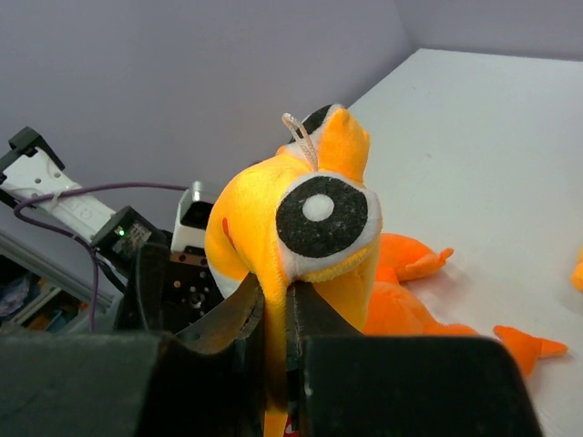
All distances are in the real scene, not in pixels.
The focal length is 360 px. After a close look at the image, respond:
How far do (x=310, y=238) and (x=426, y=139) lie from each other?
624 millimetres

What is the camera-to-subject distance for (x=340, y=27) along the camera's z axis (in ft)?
2.80

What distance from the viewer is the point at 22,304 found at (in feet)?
6.71

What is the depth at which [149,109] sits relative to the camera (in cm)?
77.1

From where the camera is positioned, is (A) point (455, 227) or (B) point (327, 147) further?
(A) point (455, 227)

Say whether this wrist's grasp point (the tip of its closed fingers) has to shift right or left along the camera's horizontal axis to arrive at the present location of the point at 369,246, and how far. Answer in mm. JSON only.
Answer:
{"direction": "right", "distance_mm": 30}

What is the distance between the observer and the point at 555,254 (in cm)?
41.5

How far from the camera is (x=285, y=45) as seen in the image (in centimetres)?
82.3

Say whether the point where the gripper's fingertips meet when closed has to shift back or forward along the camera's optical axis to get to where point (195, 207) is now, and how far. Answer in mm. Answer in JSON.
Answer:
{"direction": "forward", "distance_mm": 159}

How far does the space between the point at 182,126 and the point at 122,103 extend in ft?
0.42

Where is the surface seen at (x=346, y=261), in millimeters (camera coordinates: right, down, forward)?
(17, 13, 116)

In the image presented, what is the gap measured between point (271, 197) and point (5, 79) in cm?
77.3

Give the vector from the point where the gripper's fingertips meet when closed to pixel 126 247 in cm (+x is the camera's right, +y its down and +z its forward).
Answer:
(-16.1, 0.7, 20.6)

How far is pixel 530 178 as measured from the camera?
0.50 m

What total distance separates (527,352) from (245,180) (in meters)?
0.35

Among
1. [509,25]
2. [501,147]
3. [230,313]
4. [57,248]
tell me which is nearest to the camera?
[230,313]

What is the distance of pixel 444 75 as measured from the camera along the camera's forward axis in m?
0.78

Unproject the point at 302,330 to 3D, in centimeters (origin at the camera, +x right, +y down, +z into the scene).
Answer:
(0.2, 2.3, 7.6)

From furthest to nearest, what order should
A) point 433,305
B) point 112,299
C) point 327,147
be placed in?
point 112,299
point 433,305
point 327,147

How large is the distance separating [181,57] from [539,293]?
753 mm

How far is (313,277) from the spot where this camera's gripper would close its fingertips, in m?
0.04

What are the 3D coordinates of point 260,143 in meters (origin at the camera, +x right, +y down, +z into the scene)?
(-0.081, -0.194, 0.901)

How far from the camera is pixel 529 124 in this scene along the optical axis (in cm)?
56.0

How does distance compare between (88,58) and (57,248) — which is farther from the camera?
(57,248)

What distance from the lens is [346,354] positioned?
0.107ft

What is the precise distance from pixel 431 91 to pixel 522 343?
1.885 feet

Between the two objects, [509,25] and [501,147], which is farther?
[509,25]
